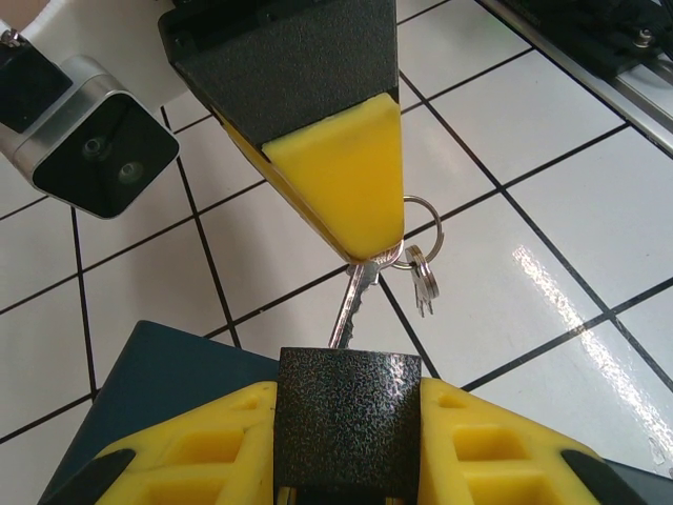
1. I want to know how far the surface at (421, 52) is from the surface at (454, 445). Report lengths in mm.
356 millimetres
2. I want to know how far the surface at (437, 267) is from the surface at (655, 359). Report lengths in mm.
121 millimetres
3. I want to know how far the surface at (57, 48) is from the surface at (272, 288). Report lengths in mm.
181 millimetres
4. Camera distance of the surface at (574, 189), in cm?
26.5 centimetres
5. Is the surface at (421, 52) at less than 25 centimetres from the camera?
nope
